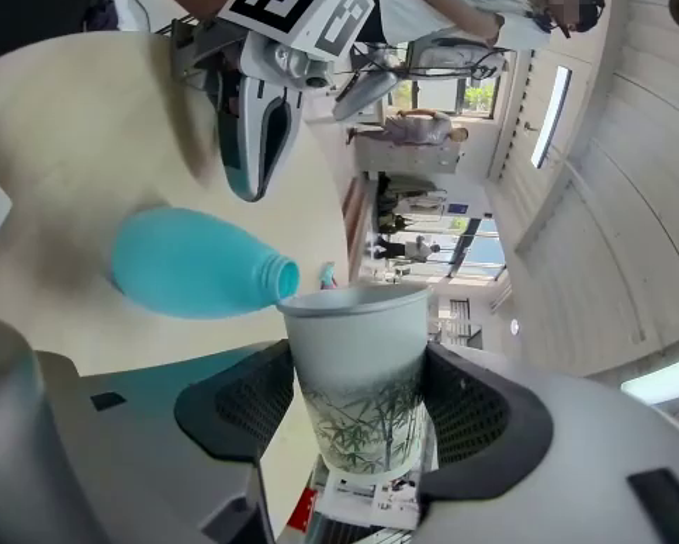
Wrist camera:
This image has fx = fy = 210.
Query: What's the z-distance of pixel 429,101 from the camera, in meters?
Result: 2.94 metres
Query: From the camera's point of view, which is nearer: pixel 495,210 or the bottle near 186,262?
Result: The bottle near 186,262
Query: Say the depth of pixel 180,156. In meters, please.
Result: 0.15 metres
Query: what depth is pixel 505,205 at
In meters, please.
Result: 3.12 metres
